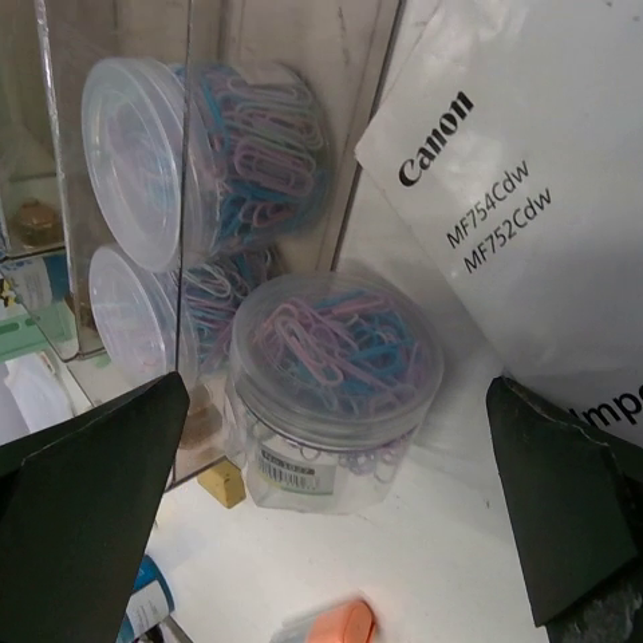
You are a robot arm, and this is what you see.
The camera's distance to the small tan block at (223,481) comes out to 29.0 centimeters.
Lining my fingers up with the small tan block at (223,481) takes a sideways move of 7.0 centimeters left.
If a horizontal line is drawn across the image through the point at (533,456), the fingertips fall above it.
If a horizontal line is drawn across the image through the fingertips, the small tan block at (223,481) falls below it.
